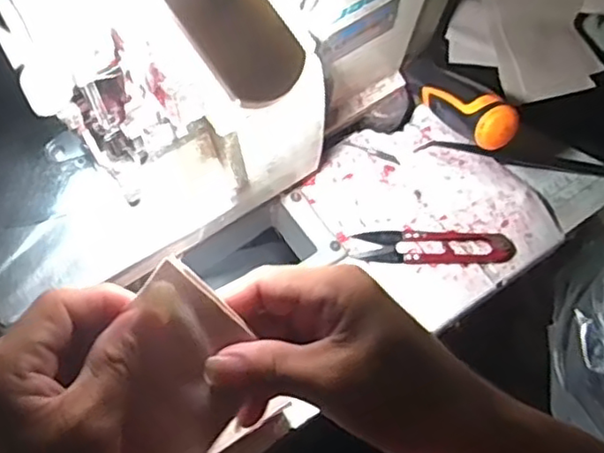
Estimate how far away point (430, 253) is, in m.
0.439
